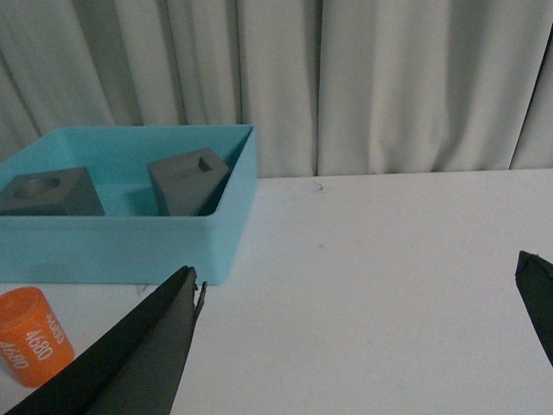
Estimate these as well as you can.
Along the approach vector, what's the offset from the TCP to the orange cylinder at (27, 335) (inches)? Roughly 5.6 inches.
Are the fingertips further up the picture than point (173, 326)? Yes.
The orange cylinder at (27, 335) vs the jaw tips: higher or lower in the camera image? In the camera image, the orange cylinder at (27, 335) appears lower than the jaw tips.
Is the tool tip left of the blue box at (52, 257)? No.
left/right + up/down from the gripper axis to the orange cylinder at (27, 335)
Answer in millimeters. Shift 243 millimeters to the left and 206 millimeters down.
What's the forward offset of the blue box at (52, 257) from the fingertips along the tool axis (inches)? Around 10.1 inches forward.
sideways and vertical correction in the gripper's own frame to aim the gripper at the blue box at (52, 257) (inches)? Aligning the claw with the blue box at (52, 257) in the gripper's frame takes 11.5 inches to the left and 8.7 inches down.
